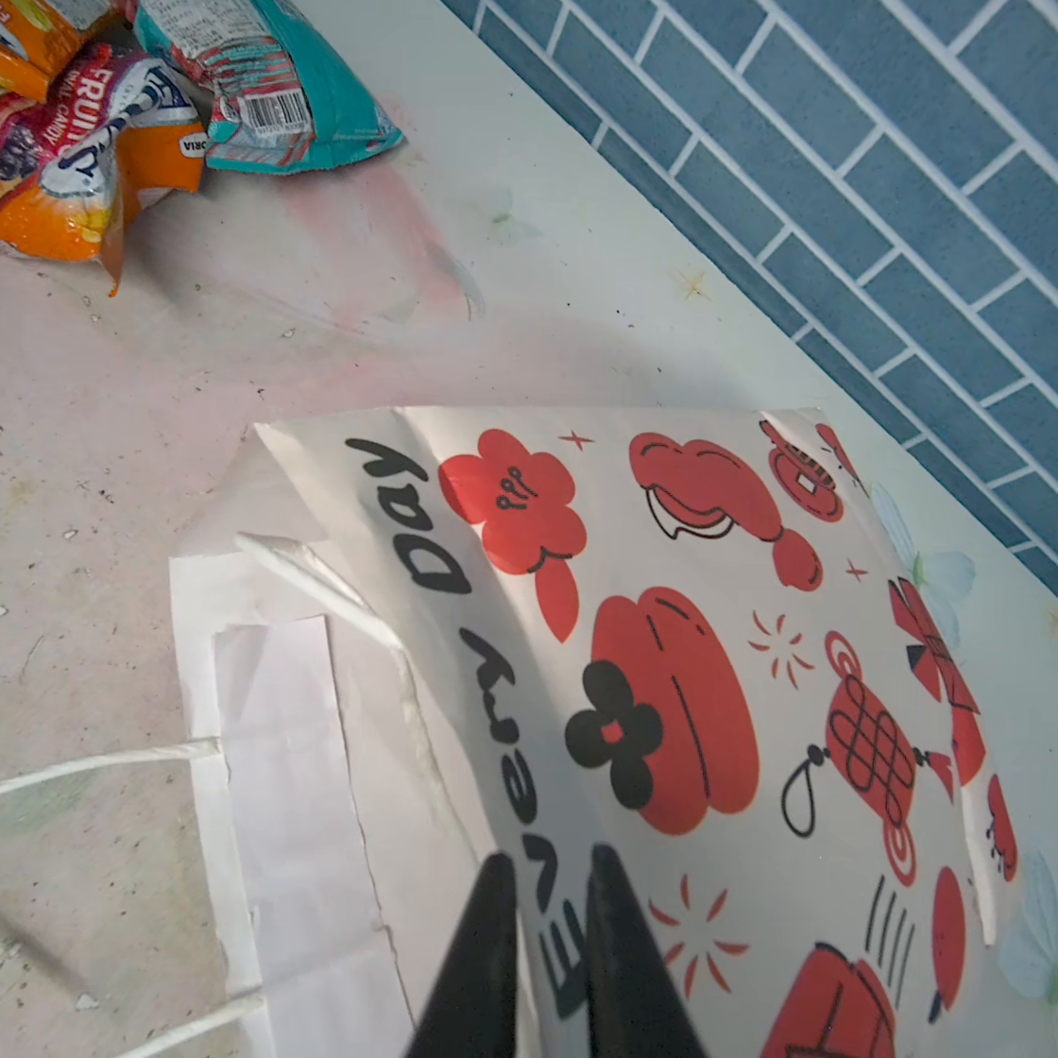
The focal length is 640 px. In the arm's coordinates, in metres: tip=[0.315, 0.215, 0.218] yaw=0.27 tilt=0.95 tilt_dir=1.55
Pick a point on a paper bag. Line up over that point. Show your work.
Paper bag: at (701, 611)
Spot straight below the gripper: (353, 849)
Gap right in the image ≈ 0.068 m
Gap up in the image ≈ 0.059 m
Image right, in the arm's axes = (cos(yaw), sin(yaw)) = (cos(0.27), sin(0.27)) = (0.964, 0.267)
Image up, in the arm's axes = (-sin(yaw), cos(yaw)) = (-0.267, 0.964)
Move = gap right × image right + gap up × image up = 0.068 × (0.964, 0.267) + 0.059 × (-0.267, 0.964) = (0.050, 0.075) m
Goal = tip + move = (0.315, 0.215) + (0.050, 0.075) = (0.365, 0.290) m
Distance to move = √(0.050² + 0.075²) = 0.090 m
Lined up already (within 0.02 m)? 0.090 ≥ 0.02, so no
